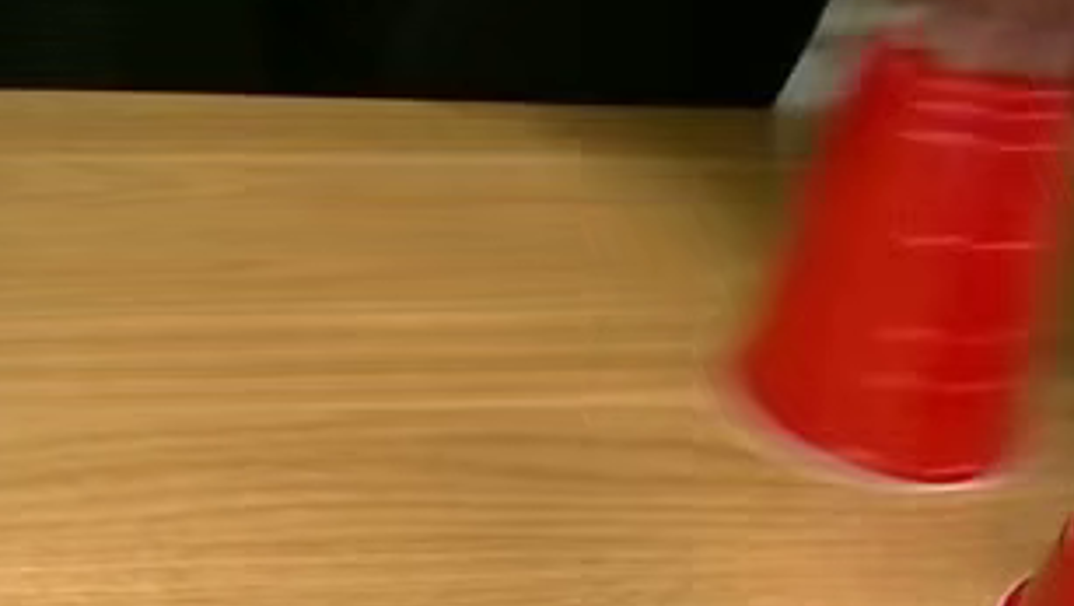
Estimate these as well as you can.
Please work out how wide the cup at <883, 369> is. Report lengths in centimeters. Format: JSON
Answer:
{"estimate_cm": 7.1}
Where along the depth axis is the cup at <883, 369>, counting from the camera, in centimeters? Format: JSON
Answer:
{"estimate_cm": 38.6}
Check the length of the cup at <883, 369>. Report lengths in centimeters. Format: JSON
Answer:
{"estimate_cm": 11.5}
